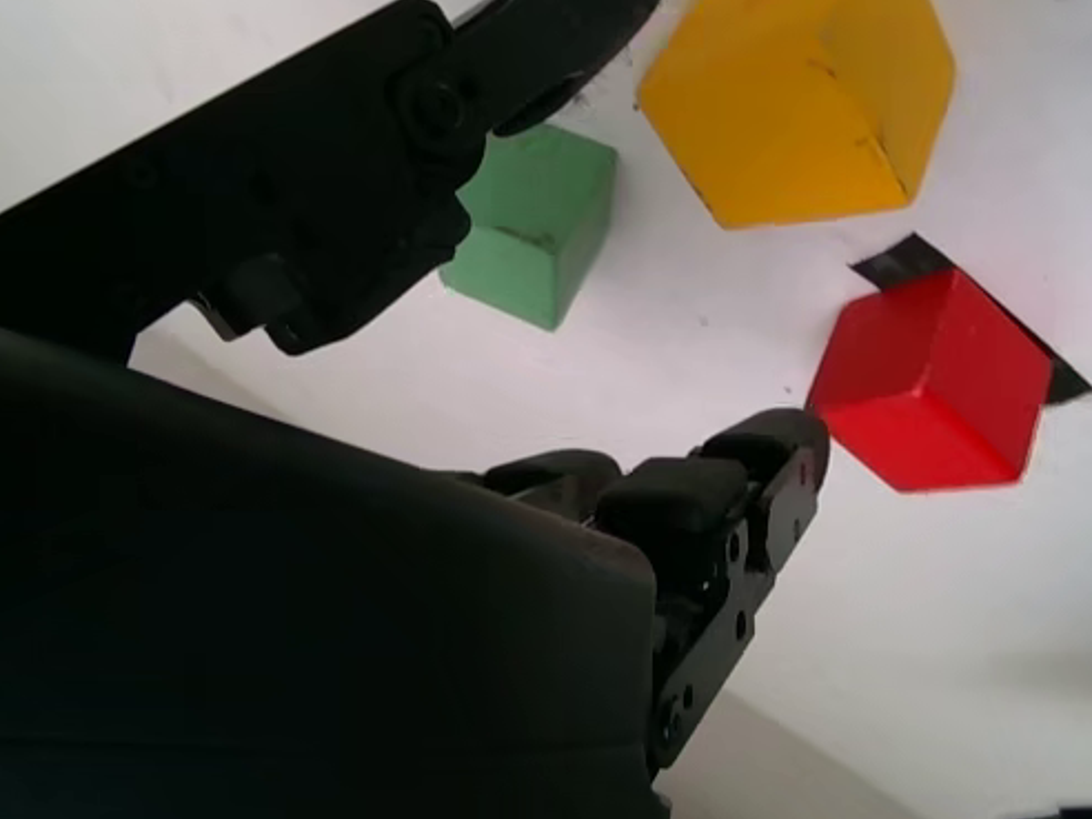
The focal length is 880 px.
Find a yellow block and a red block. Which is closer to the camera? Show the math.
Yellow block: at (795, 94), depth: about 18.0 cm
Red block: at (928, 387), depth: about 24.4 cm
Compare the depths: 18.0 < 24.4
Closer to the camera: yellow block
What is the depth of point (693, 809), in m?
0.976
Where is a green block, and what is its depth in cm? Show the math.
Location: (540, 194)
Opposite edges: (494, 305), (567, 131)
Apparent span = sqrt((567 - 494)^2 + (305 - 131)^2) = 189 px
True span: about 6.4 cm
Depth = focal length * true span / apparent span = 880 * 6.4 / 189 = 29.8 cm
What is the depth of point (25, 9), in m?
0.387
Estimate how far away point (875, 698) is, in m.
0.670
